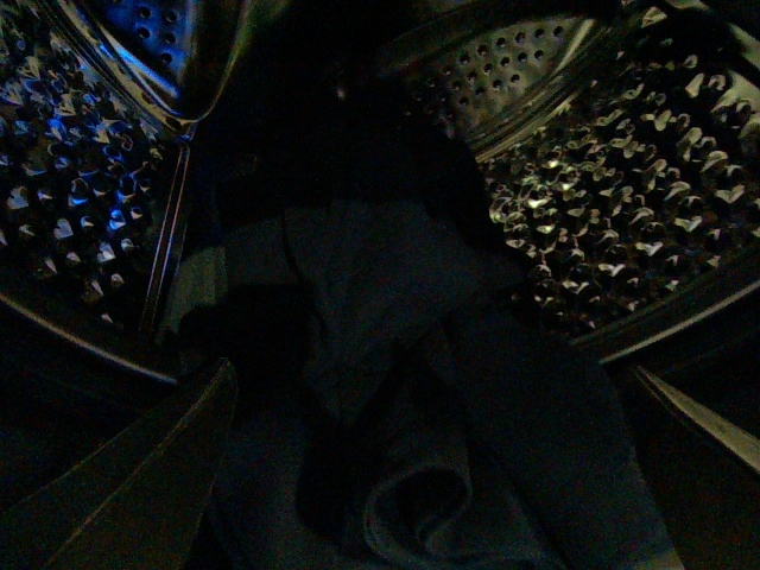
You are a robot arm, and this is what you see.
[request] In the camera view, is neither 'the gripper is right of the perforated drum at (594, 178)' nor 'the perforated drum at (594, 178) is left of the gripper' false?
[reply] No
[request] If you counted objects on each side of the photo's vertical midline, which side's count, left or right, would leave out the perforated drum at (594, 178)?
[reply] Left
